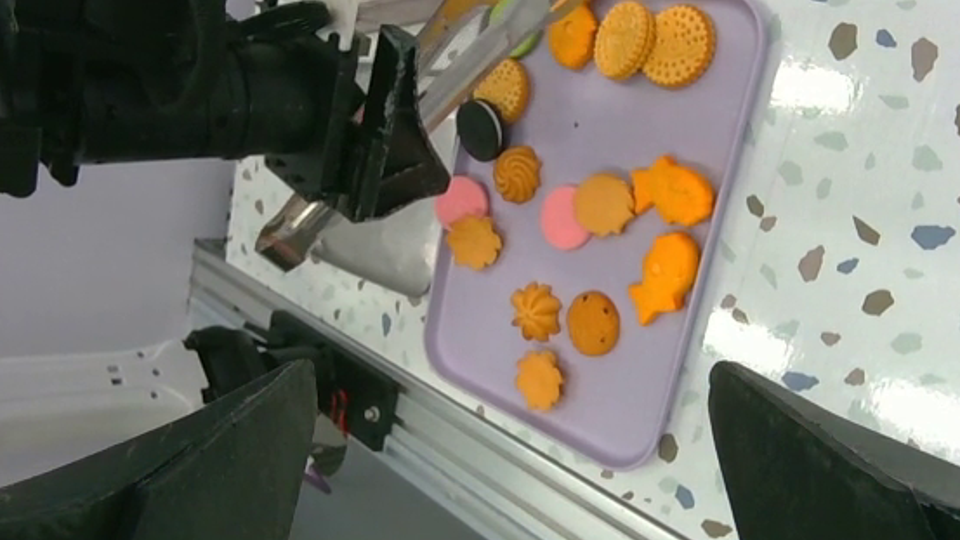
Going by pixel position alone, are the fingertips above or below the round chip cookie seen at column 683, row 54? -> Below.
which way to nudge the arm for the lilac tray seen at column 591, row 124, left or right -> Right.
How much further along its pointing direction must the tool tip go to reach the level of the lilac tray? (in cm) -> 30.1 cm.
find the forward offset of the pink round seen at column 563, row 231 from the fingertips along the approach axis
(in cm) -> 25.2 cm.
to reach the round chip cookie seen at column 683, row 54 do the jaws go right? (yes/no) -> Yes.
